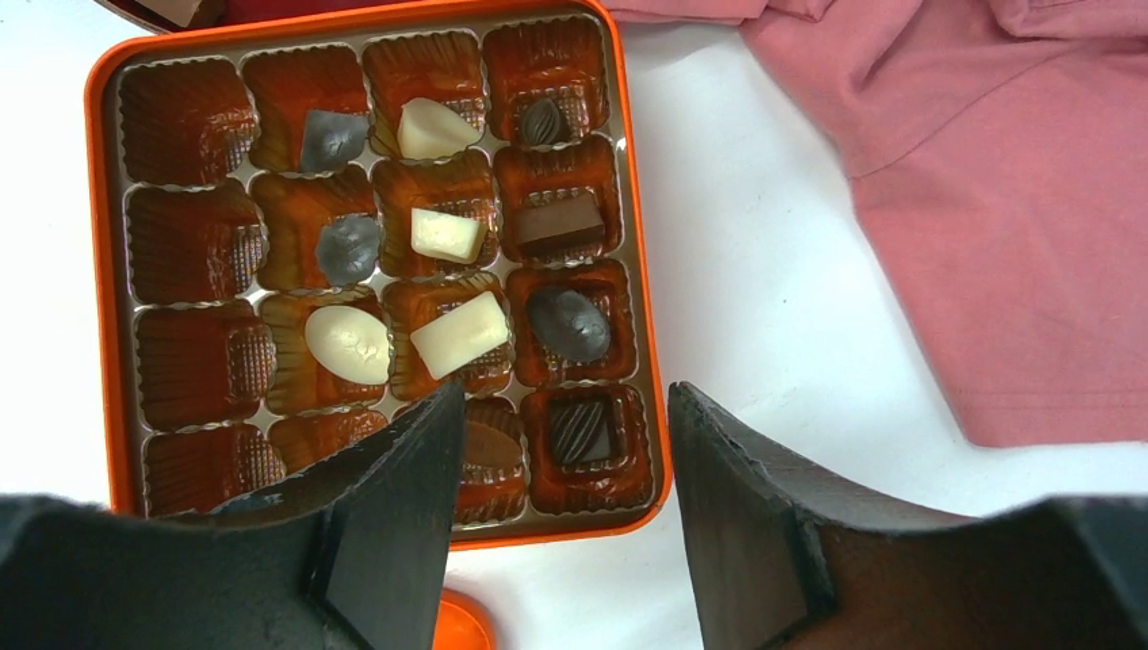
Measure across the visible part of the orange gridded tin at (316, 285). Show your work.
Real span ~ 18.3 cm
Endpoints: (99, 305), (644, 256)
Apparent span = sqrt((644 - 99)**2 + (305 - 256)**2) = 547 px
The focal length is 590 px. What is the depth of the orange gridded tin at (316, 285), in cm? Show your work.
Depth = focal length * real span / apparent span = 590 * 18.3 / 547 = 19.7 cm
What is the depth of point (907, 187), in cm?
22.9
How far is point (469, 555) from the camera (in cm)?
24.5
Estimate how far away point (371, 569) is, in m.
0.079
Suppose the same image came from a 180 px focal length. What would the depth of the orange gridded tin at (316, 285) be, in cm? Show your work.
Depth = focal length * real span / apparent span = 180 * 18.3 / 547 = 6.0 cm
